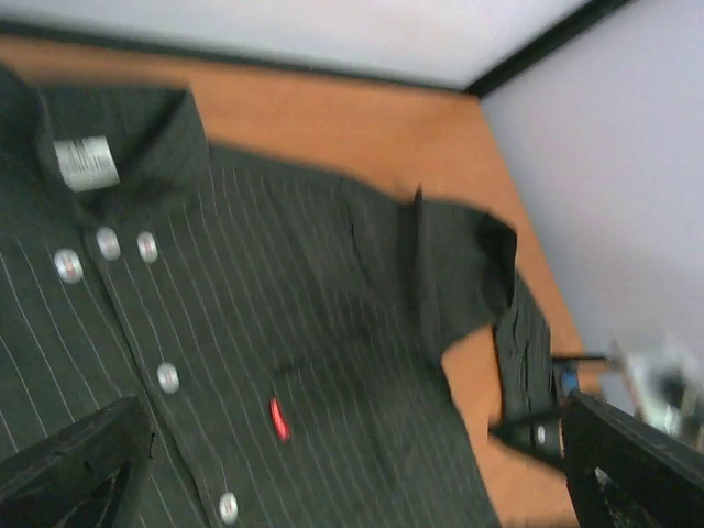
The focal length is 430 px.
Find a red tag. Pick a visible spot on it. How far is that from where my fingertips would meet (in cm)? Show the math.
Where the fingertips would meet: at (354, 422), depth ≈ 9.5 cm
Red tag: at (278, 419), depth ≈ 28.2 cm
Ahead = object depth - fingertip depth = 28.2 - 9.5 = 18.7 cm
Right of the fingertips ≈ -4.7 cm
Down from the fingertips ≈ 6.6 cm
Total distance = √(ahead² + right² + down²) = √(18.7² + (-4.7)² + 6.6²) = 20.4 cm
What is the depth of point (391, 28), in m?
0.45
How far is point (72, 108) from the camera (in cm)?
23.9
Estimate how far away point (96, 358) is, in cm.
22.3
